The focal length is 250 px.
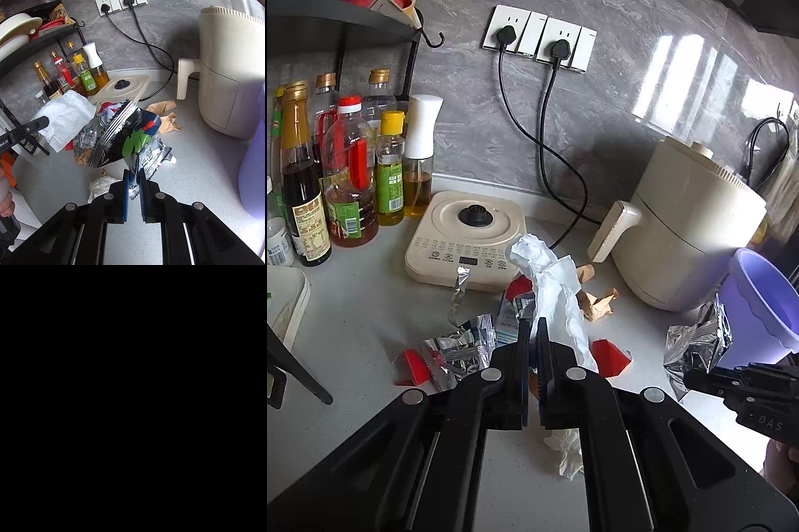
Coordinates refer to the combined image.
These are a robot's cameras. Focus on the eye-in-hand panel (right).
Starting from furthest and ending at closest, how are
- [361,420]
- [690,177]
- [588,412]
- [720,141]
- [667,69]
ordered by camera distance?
[720,141] → [667,69] → [690,177] → [361,420] → [588,412]

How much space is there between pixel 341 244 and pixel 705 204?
0.523 metres

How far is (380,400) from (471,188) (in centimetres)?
39.2

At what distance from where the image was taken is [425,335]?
0.834 ft

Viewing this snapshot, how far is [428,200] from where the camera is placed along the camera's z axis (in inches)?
16.35

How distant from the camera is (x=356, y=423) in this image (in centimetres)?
15.4

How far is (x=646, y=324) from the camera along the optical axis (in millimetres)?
362

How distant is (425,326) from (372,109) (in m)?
0.321

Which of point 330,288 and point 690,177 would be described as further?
point 690,177

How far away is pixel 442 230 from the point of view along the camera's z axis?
1.164 ft

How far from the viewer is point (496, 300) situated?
32.3 cm

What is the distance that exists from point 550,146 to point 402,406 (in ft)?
1.500

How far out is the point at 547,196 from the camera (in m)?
0.488

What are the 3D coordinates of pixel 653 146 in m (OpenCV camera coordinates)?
(0.248, -0.243, 0.432)

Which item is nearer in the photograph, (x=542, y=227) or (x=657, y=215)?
(x=657, y=215)

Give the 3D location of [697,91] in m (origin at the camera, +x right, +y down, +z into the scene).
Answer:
(0.341, -0.357, 0.341)

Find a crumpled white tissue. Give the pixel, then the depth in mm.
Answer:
(551,283), 151 mm

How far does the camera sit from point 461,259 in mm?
321
